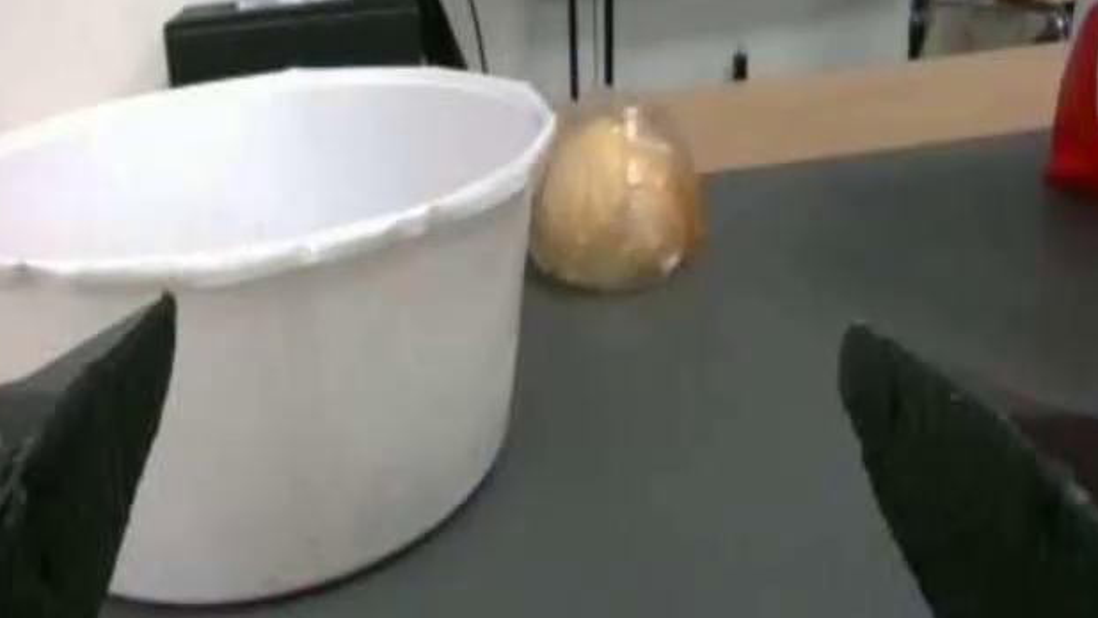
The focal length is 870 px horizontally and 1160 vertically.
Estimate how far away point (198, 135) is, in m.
0.421
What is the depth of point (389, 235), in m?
0.243
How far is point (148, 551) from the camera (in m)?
0.275
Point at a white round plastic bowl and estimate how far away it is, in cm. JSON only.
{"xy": [270, 302], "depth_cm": 24.0}
